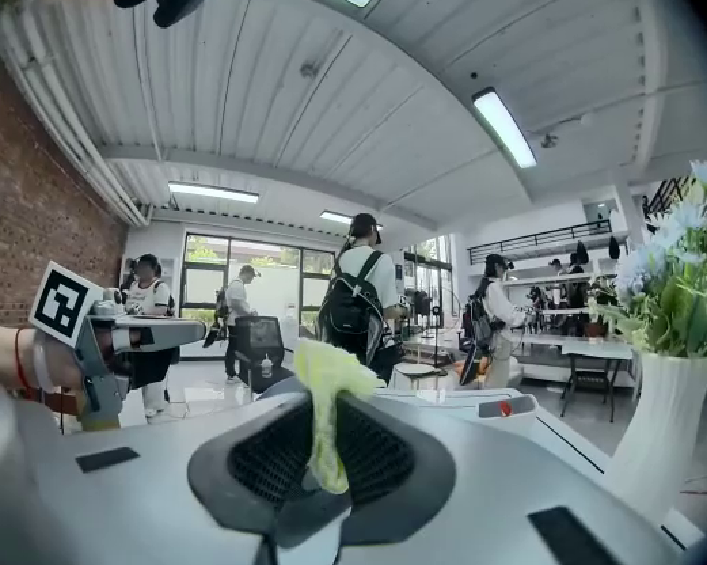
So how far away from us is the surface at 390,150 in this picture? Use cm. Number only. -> 222.9
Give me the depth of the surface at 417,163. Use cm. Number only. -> 245.3
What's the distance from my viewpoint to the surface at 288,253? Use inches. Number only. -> 180.7
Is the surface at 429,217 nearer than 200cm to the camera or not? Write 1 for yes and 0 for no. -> 0
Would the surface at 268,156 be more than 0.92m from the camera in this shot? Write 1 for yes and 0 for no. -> 1
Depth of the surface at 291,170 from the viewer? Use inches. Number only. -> 99.1
